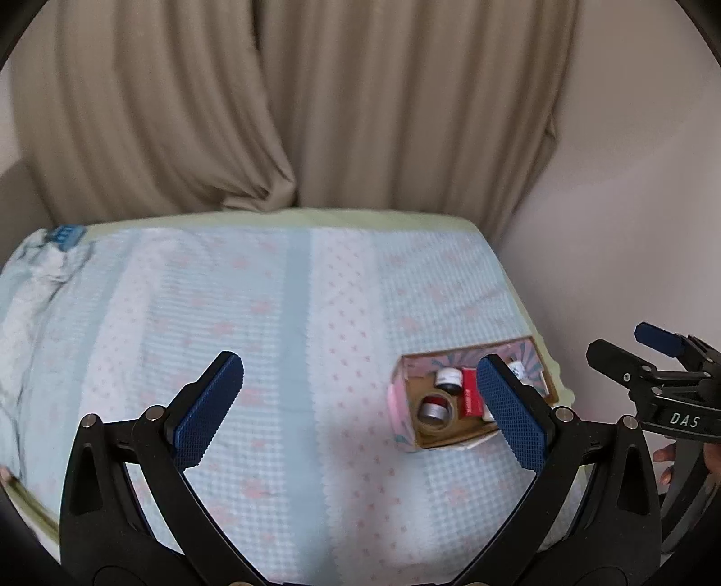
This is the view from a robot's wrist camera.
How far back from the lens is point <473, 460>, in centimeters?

That's 42 cm.

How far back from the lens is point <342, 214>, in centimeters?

That's 90 cm.

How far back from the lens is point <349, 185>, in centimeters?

That's 92 cm.

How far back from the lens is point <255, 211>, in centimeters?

That's 86 cm.

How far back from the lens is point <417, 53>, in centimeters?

That's 59 cm.

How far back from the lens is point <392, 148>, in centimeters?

That's 81 cm.

